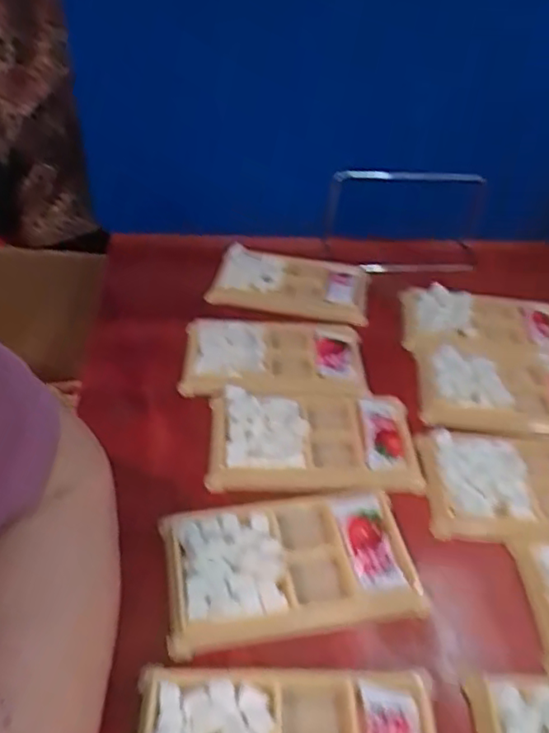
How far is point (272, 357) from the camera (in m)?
0.465
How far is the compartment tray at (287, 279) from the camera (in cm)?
55.1
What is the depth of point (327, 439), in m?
0.397
